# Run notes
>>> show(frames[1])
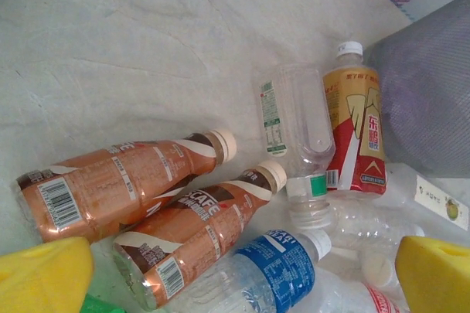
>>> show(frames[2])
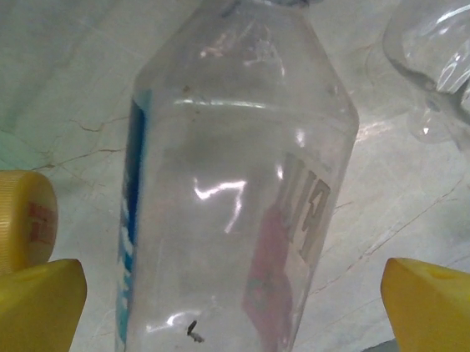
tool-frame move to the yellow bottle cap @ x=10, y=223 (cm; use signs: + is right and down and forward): -5.4, -2.3, -0.5
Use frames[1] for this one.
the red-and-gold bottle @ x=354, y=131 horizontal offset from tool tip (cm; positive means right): 11.7
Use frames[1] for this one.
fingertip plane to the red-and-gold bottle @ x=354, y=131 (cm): 21.7
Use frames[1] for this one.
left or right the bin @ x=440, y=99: right
